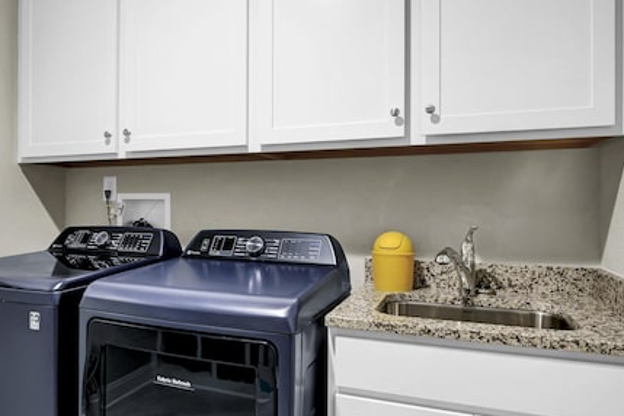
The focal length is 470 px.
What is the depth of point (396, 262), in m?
1.744
